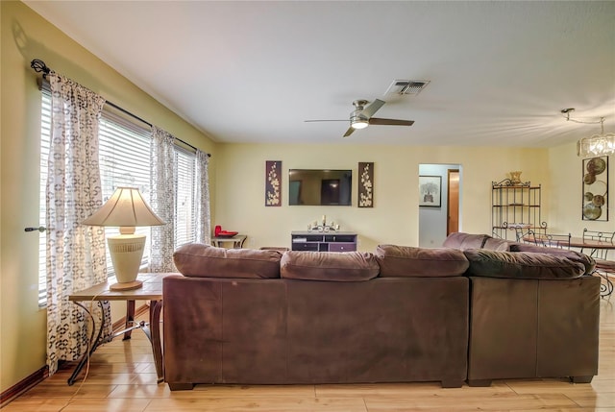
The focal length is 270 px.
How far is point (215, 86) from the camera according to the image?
280cm

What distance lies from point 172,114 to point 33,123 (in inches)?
74.9

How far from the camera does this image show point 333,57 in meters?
2.23

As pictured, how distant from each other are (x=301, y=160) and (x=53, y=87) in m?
3.90

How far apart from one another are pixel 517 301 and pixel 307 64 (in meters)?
2.36

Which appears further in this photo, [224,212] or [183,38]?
[224,212]

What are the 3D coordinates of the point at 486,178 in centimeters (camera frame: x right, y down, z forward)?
(359, -56, 541)

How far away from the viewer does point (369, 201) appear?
212 inches

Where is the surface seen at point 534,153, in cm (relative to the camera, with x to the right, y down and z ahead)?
(456, -106, 542)

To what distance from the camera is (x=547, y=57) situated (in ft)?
7.22

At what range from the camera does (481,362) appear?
1727 millimetres

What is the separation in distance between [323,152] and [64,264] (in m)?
4.30

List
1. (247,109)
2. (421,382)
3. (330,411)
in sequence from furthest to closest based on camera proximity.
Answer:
1. (247,109)
2. (421,382)
3. (330,411)

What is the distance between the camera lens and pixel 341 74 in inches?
99.2

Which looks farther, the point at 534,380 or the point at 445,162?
the point at 445,162

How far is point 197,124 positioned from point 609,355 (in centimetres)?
515

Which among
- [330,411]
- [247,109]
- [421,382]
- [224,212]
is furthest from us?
[224,212]

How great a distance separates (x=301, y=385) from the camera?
1752 mm

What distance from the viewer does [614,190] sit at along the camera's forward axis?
4.33m

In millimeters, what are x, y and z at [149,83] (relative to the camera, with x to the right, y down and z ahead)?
(-1597, -1243, 2729)

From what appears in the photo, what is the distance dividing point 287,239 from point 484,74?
3.98 meters

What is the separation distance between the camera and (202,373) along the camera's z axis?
1.68 metres

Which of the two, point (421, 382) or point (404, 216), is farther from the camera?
point (404, 216)
